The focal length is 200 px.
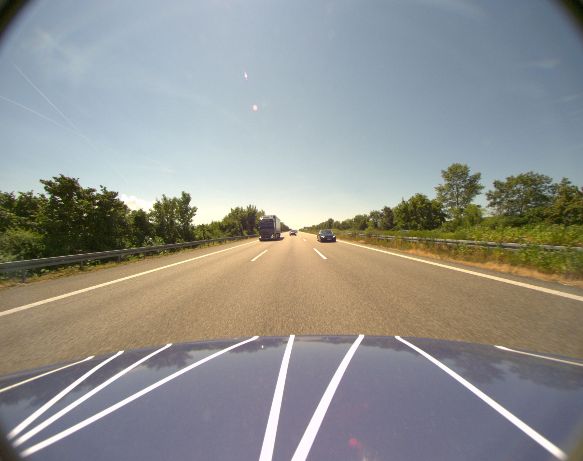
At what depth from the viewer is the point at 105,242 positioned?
13823 mm

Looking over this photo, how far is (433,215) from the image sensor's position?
47656mm

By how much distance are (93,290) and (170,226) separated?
16641 millimetres

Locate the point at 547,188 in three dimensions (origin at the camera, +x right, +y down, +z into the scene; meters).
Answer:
(34.39, -5.89, 27.61)

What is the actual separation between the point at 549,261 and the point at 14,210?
74.3 ft

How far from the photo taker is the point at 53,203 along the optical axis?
502 inches

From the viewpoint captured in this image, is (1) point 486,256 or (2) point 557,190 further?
(2) point 557,190

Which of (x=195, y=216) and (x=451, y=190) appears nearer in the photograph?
(x=195, y=216)

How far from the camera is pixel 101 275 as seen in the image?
876 cm

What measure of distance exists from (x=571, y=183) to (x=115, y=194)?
1957 inches

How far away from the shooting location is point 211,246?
23.9 m

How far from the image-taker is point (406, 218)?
54442mm

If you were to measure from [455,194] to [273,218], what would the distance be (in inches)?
1655

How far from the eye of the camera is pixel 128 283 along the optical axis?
709cm

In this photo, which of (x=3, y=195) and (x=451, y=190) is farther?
(x=451, y=190)

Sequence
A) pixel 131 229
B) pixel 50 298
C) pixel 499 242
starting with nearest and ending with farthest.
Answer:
1. pixel 50 298
2. pixel 499 242
3. pixel 131 229

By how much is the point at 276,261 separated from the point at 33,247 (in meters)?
11.7

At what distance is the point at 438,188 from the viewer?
46668mm

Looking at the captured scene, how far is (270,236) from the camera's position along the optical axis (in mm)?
30790

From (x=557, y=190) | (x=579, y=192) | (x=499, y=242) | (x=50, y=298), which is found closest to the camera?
(x=50, y=298)

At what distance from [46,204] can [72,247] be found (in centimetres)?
287

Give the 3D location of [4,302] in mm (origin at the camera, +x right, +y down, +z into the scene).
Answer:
(-7716, 1870, 5484)

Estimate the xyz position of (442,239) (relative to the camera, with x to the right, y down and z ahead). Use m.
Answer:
(8.27, 0.35, 11.32)
